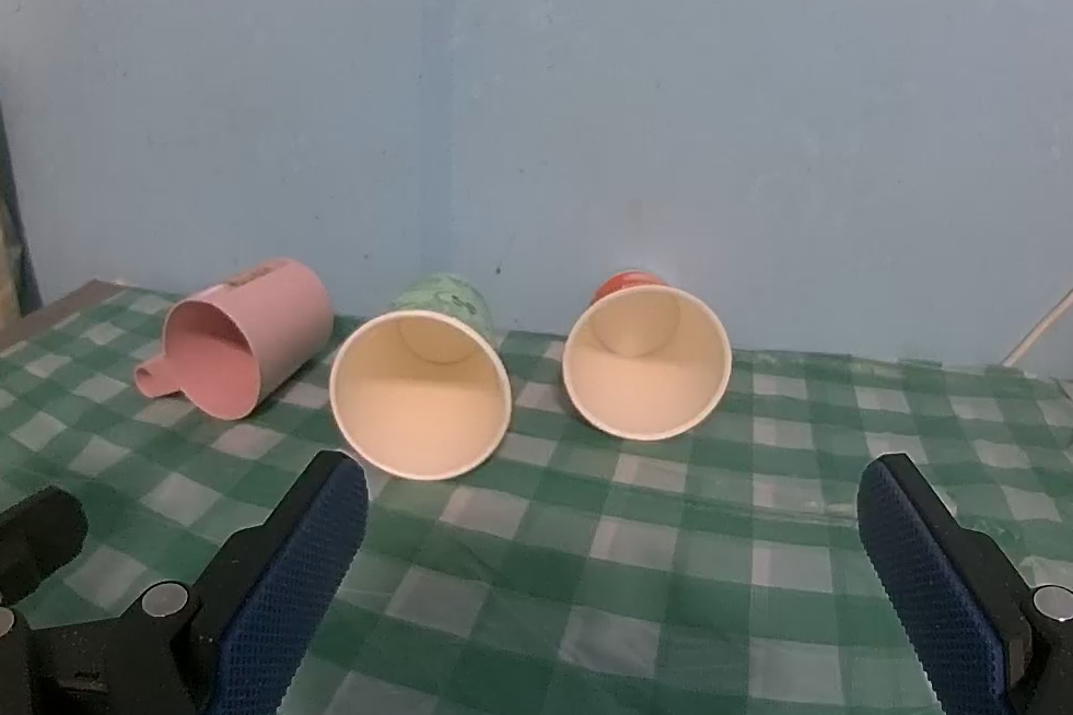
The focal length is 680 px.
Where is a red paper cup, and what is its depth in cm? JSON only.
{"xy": [645, 361], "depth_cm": 41.0}
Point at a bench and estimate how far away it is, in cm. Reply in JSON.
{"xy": [643, 623], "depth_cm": 23.1}
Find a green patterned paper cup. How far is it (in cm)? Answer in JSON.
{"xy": [421, 379], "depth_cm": 34.8}
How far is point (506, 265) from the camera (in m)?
0.451
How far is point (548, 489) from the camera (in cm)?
30.7
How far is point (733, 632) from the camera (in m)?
0.227
